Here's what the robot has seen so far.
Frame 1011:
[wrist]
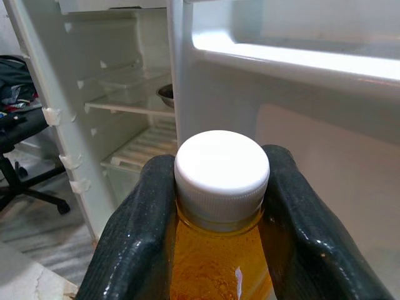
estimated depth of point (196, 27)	21 cm
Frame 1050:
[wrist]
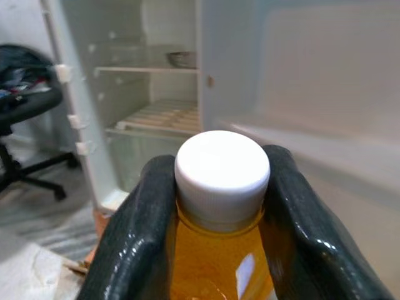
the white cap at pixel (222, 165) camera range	7 cm
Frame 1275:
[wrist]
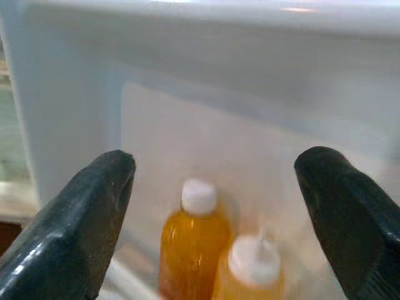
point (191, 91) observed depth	21 cm
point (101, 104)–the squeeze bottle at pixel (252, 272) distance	21 cm
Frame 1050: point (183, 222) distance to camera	8 cm
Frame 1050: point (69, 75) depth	61 cm
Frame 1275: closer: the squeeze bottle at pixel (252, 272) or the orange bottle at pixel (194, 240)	The squeeze bottle
